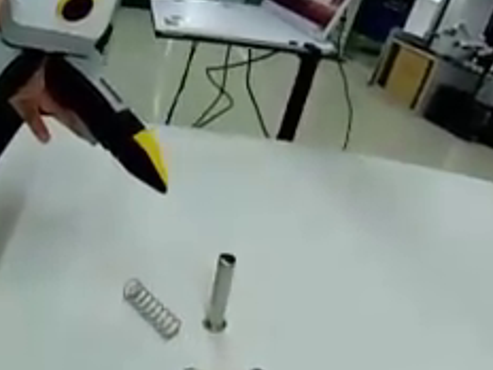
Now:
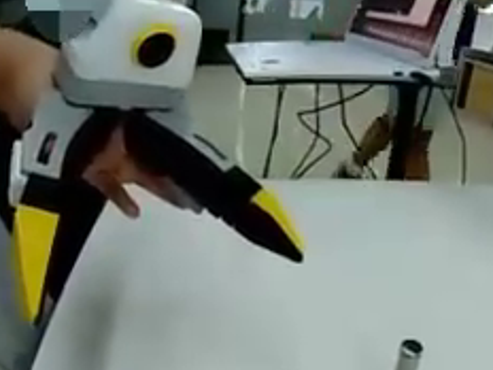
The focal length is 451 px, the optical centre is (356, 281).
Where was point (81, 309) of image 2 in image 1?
out of view
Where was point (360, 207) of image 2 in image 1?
[236, 158]
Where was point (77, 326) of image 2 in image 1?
out of view
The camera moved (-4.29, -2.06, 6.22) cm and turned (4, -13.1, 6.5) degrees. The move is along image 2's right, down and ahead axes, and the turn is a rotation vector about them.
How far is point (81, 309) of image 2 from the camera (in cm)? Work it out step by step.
In image 1: out of view, so can't triangulate
Depth ≈ 29.7 cm
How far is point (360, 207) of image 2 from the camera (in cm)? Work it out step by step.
In image 1: (236, 158)
Lens distortion: too large to triangulate
Depth ≈ 51.8 cm
